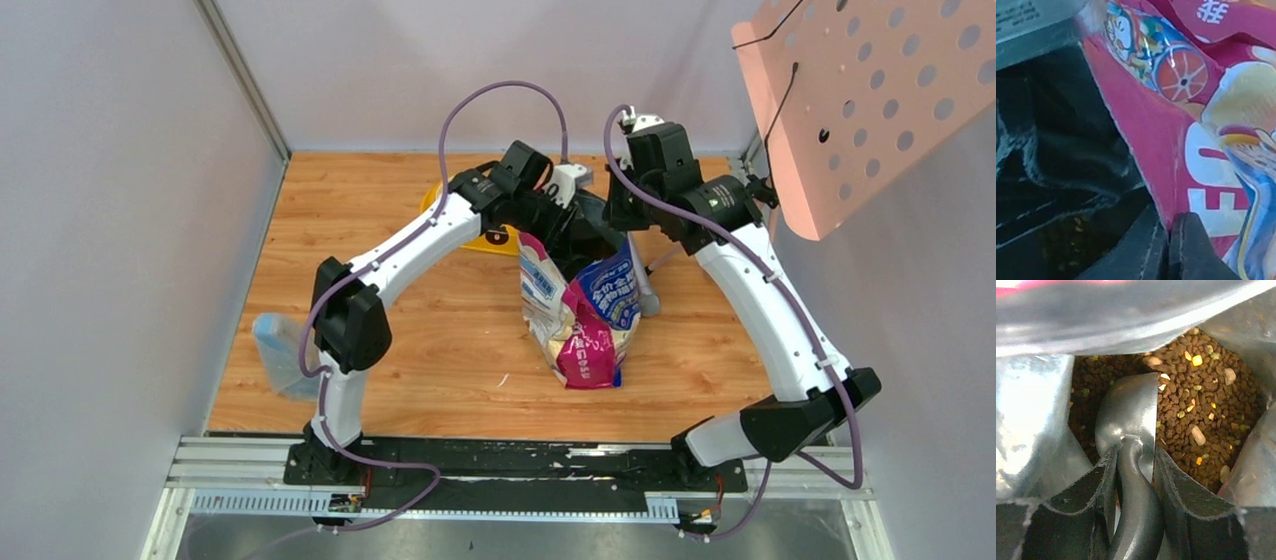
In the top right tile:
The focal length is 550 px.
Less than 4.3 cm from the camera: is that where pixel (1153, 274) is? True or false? false
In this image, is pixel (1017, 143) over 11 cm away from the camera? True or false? true
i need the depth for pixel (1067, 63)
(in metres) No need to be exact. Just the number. 0.15
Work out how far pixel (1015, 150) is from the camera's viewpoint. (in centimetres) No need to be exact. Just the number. 16
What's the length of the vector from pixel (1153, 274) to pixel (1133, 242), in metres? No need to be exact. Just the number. 0.02
